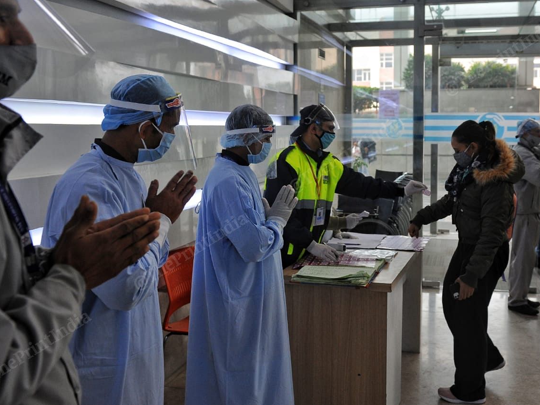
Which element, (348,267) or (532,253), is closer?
(348,267)

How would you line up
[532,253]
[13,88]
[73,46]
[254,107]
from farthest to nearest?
[532,253] > [254,107] > [73,46] > [13,88]

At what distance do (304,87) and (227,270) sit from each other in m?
3.43

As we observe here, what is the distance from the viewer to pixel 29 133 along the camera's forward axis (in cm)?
101

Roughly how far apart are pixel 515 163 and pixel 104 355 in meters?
2.27

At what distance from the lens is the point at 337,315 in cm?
290

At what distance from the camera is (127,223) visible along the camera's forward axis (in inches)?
42.2

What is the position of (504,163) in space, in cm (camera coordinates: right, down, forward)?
(119, -20, 294)

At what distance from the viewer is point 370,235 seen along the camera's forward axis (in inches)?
154

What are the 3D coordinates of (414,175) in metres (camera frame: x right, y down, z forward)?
(1.41, -0.26, 5.64)

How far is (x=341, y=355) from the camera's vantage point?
2.92 metres

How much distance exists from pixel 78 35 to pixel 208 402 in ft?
5.47

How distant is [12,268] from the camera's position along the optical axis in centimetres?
93

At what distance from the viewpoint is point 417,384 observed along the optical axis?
359cm

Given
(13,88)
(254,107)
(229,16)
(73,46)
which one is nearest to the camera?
(13,88)

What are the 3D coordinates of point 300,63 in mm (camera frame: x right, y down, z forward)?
(286, -1327, 5487)

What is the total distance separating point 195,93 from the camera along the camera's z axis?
11.1 feet

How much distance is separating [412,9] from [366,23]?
45cm

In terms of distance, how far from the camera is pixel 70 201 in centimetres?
155

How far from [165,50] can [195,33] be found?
0.48 meters

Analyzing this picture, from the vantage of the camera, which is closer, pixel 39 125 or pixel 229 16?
pixel 39 125

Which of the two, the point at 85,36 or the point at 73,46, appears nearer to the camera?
the point at 73,46

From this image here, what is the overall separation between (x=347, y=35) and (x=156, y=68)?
10.8ft
